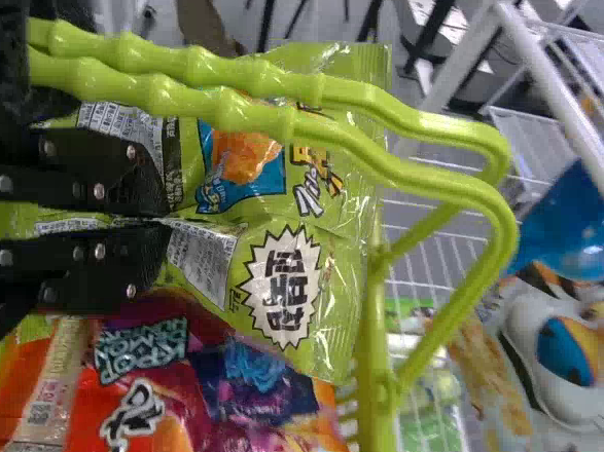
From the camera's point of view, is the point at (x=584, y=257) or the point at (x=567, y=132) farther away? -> the point at (x=584, y=257)
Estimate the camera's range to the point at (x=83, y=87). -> approximately 0.114 m
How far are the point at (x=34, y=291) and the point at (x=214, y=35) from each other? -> approximately 1.572 m
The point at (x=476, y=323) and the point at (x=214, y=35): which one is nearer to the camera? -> the point at (x=476, y=323)
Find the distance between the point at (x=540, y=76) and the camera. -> approximately 0.226 m
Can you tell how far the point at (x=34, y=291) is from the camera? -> approximately 0.115 m
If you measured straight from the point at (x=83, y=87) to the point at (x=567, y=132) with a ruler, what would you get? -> approximately 0.222 m
